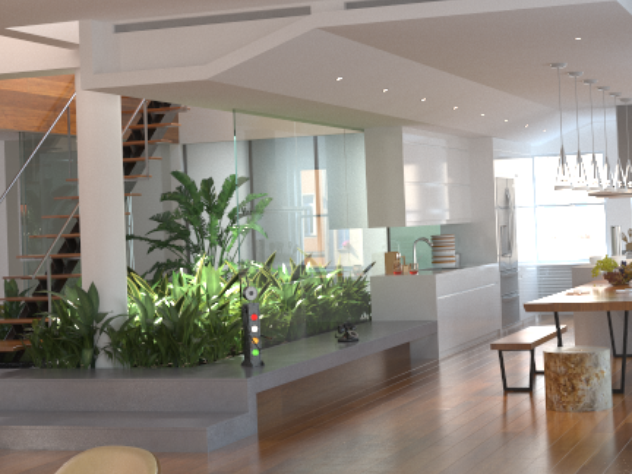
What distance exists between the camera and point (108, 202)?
31.7ft

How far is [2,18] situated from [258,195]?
2890mm

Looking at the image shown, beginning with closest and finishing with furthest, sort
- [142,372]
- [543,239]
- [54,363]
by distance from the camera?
1. [142,372]
2. [54,363]
3. [543,239]

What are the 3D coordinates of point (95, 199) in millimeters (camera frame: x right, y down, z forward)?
(-1604, -278, 9637)

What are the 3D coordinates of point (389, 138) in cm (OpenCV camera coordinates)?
(73, -97, 1266)

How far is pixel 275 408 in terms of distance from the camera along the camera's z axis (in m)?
9.63

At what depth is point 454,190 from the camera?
46.8ft

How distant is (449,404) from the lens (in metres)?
9.44

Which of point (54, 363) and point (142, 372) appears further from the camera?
point (54, 363)

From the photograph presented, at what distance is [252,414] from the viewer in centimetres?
856

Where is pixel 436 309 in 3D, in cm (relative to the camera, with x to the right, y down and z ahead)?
(117, 70, 1253)

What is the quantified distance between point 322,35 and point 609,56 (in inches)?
108

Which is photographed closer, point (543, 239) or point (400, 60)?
point (400, 60)

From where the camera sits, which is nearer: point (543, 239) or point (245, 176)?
point (245, 176)

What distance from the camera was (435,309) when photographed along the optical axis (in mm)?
12536

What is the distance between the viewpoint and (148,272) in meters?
12.8

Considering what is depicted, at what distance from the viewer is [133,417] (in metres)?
8.54

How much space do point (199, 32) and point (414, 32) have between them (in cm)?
135

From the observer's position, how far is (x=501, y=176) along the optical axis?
15.1m

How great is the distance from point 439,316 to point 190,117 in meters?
3.61

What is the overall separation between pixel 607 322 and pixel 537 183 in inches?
216

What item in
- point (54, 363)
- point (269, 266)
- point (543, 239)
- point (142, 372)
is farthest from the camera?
point (543, 239)

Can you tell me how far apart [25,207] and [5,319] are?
4.77 ft
